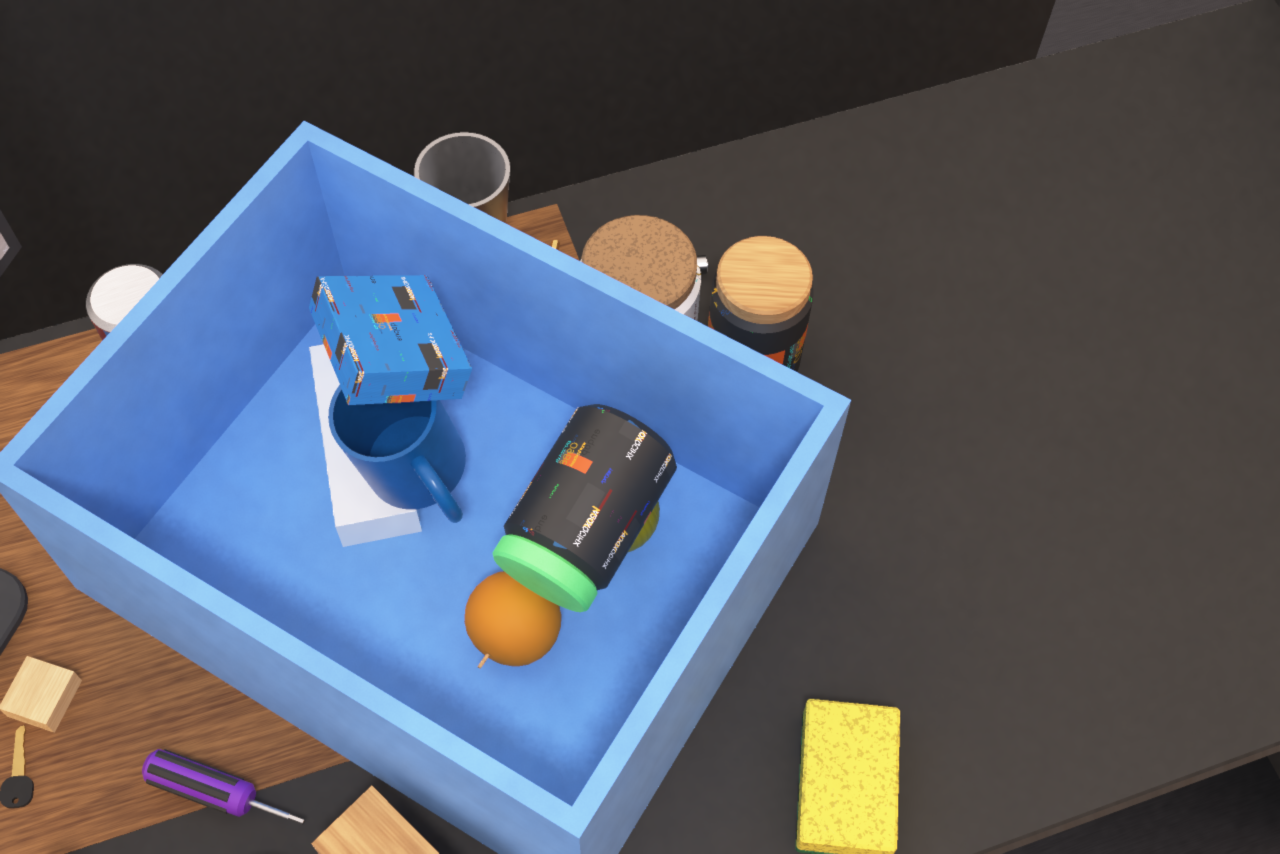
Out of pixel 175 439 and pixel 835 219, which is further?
pixel 835 219

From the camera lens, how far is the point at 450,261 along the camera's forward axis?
101.7 cm

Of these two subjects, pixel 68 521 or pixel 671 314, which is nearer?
pixel 68 521

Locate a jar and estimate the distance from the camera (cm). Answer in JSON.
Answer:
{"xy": [763, 298], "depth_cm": 101.0}

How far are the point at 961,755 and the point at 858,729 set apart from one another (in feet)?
0.246

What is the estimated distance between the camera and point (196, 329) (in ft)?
3.219

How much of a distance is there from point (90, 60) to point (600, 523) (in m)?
0.686

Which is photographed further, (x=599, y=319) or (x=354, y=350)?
(x=599, y=319)

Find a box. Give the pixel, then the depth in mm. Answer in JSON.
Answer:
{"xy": [389, 339], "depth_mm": 922}

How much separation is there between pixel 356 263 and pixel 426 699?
0.319m

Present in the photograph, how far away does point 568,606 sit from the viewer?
37.06 inches

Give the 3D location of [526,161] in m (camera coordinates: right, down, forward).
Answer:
(-0.118, -0.277, 1.602)

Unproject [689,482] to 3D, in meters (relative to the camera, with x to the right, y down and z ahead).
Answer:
(0.034, 0.038, 1.063)

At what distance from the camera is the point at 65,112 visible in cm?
133.0

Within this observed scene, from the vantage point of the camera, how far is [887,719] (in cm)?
95.8

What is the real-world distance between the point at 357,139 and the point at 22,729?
70.4 cm

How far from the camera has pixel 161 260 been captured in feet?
5.046

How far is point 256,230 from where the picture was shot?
0.989 meters

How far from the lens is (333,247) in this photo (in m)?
1.091
